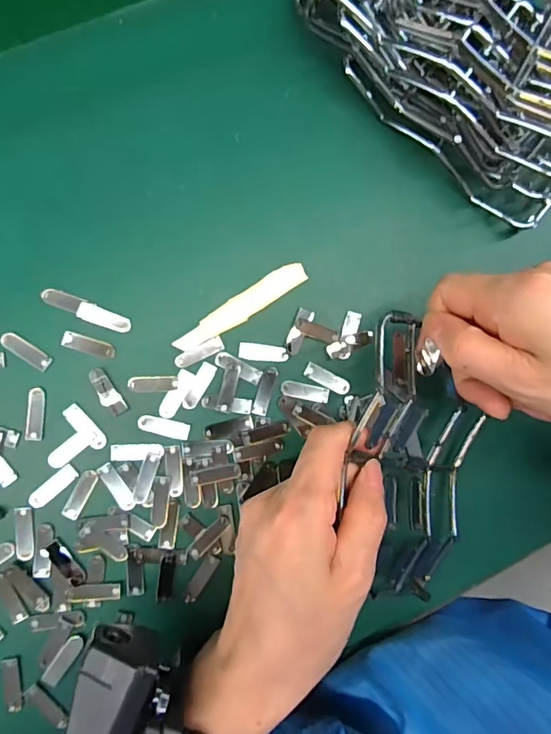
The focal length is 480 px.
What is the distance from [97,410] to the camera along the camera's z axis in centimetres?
26.5

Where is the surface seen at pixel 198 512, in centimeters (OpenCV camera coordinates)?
(-4.3, 8.1, 27.1)

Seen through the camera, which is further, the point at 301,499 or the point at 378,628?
the point at 378,628

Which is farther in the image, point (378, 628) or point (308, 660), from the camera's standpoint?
point (378, 628)

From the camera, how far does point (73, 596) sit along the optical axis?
260 millimetres

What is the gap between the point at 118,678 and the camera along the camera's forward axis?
192mm

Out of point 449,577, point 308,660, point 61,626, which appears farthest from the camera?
point 449,577

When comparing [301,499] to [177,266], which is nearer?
[301,499]

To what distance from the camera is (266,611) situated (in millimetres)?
205

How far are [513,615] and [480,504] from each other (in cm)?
6.9

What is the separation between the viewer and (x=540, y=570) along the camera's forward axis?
3.514 ft

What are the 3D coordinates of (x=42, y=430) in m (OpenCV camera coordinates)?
(-0.126, 0.034, 0.262)

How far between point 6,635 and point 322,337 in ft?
0.77

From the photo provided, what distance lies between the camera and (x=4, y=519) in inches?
10.19

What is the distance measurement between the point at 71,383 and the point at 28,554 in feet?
0.31

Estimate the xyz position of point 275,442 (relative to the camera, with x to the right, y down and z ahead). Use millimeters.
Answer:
(0, 43, 276)

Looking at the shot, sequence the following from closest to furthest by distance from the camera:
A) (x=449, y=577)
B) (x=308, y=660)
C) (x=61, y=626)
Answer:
(x=308, y=660) < (x=61, y=626) < (x=449, y=577)

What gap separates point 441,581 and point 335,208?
9.19 inches

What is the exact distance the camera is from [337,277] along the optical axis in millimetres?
283

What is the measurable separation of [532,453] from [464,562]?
0.08 m

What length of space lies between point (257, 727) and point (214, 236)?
0.24m

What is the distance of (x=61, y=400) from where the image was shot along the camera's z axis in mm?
263

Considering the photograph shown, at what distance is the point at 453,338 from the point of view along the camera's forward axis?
0.700 ft
